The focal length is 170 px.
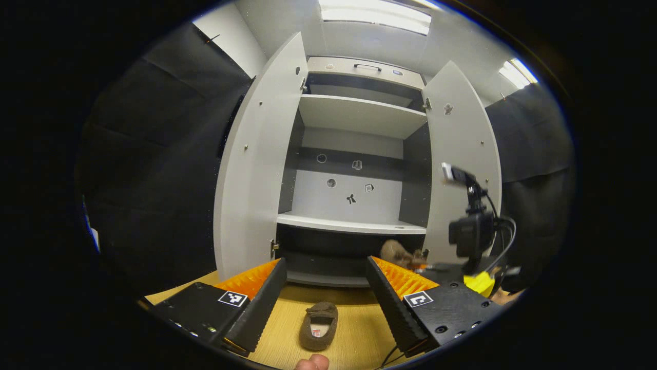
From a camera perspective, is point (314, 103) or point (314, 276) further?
point (314, 103)

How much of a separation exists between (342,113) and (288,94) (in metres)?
0.29

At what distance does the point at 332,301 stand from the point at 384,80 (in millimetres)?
980

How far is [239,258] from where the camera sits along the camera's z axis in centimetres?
23.9

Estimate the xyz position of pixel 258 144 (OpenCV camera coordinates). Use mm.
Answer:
(-133, -94, 289)

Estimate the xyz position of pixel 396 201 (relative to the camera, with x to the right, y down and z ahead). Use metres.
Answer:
(0.340, 0.076, 0.753)

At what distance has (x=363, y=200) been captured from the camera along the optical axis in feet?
2.47

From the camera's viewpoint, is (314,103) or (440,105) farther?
(314,103)

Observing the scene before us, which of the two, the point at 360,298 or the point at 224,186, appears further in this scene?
the point at 360,298

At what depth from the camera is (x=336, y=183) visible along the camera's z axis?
2.479 ft

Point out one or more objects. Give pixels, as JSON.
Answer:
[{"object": "wooden floor", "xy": [354, 329]}]

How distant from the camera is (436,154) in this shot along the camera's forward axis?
0.45 m

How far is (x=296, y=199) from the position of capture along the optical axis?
0.75 m

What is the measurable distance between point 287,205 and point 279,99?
0.46 metres

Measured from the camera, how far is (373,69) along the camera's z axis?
54.1cm

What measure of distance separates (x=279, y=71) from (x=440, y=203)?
0.59 m

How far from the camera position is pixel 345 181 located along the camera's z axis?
75.7 centimetres

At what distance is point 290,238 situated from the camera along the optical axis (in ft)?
2.22
